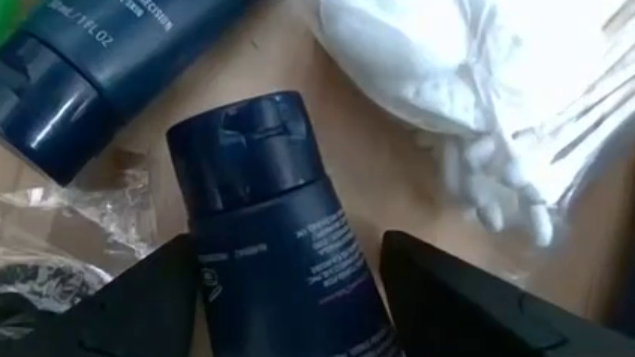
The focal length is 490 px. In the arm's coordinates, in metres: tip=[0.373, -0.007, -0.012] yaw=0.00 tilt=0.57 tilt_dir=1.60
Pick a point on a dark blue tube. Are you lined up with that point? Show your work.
Dark blue tube: pixel (297, 269)
Going straight down, the gripper lands at: (299, 247)
Offset right in the image ≈ -0.002 m
Offset up in the image ≈ -0.005 m
Image right, in the arm's axes = (cos(yaw), sin(yaw)) = (cos(0.00), sin(0.00)) = (1.000, 0.000)
Image up, in the arm's axes = (-sin(yaw), cos(yaw)) = (0.000, 1.000)
Move = offset right × image right + offset up × image up = -0.002 × (1.000, 0.000) + (-0.005) × (0.000, 1.000) = (-0.002, -0.005) m
Target = tip + move = (0.373, -0.007) + (-0.002, -0.005) = (0.371, -0.012) m
Length of the move = √((-0.002)² + (-0.005)²) = 0.005 m
Lined up (within 0.02 m)? 0.005 < 0.02, so yes
